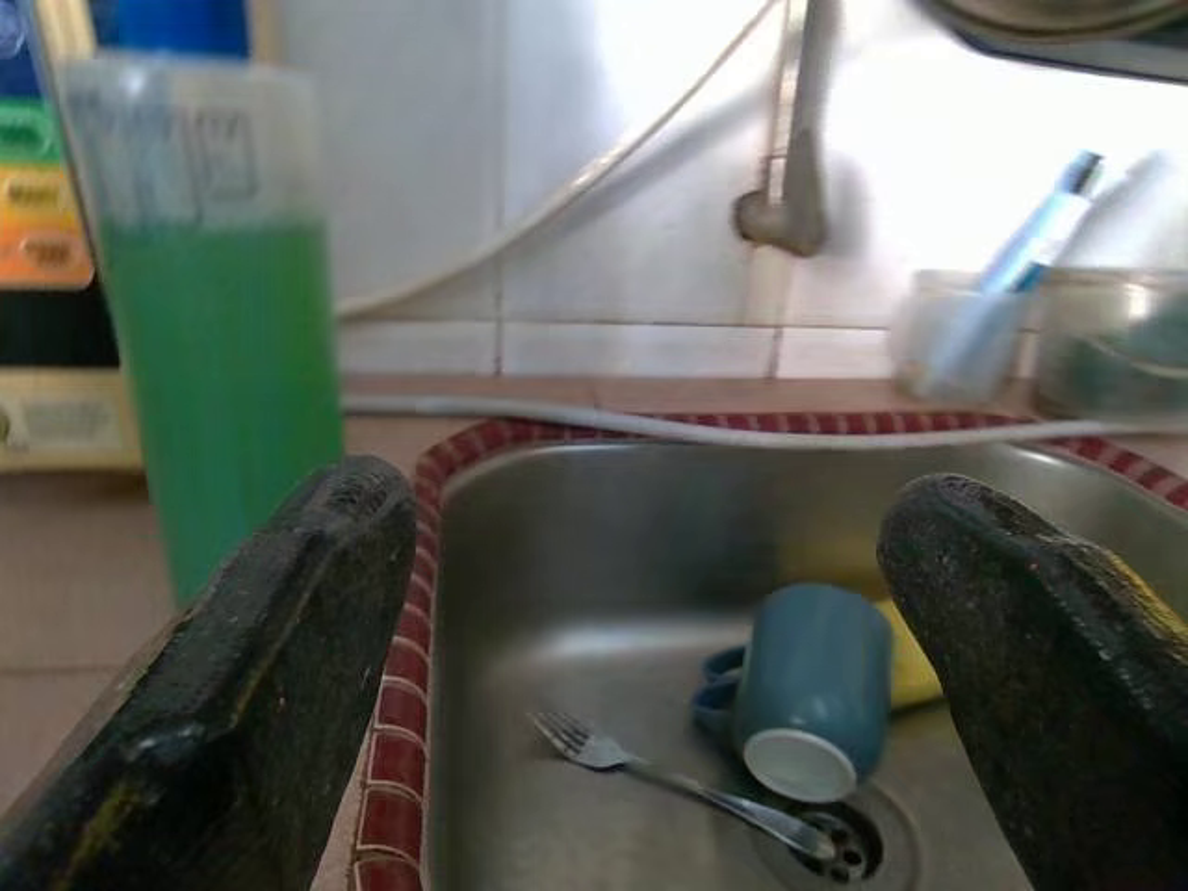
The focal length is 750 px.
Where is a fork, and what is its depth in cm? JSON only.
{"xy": [591, 750], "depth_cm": 40.1}
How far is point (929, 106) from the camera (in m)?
0.446
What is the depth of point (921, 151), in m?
0.457
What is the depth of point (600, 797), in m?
0.379
